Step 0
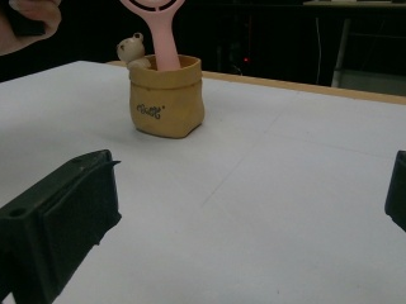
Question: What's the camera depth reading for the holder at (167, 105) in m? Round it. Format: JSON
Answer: {"estimate_m": 0.29}

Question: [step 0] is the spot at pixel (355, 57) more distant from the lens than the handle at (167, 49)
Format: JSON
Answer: {"estimate": true}

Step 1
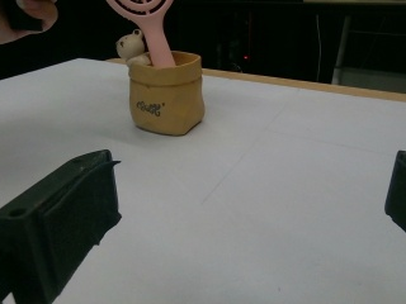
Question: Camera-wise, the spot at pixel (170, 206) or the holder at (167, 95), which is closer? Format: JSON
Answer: {"estimate": "spot at pixel (170, 206)"}

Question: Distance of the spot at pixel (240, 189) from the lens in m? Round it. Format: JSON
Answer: {"estimate_m": 0.22}

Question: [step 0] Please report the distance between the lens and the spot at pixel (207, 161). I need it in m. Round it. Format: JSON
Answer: {"estimate_m": 0.26}

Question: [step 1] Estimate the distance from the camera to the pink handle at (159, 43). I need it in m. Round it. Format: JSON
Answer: {"estimate_m": 0.28}

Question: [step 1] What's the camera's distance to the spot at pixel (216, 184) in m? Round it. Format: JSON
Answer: {"estimate_m": 0.23}

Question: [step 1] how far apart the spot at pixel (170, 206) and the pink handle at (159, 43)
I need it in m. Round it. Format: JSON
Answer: {"estimate_m": 0.17}

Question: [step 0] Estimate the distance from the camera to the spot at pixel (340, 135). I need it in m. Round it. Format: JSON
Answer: {"estimate_m": 0.29}

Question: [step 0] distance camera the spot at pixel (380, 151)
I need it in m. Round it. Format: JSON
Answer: {"estimate_m": 0.26}

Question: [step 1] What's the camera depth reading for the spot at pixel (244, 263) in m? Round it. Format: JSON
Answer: {"estimate_m": 0.17}

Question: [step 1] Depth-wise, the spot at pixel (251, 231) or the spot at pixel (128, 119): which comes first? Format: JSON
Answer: {"estimate": "spot at pixel (251, 231)"}

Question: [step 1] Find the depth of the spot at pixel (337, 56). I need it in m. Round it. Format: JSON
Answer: {"estimate_m": 1.46}

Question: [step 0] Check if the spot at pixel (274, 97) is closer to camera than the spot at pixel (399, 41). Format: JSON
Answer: {"estimate": true}

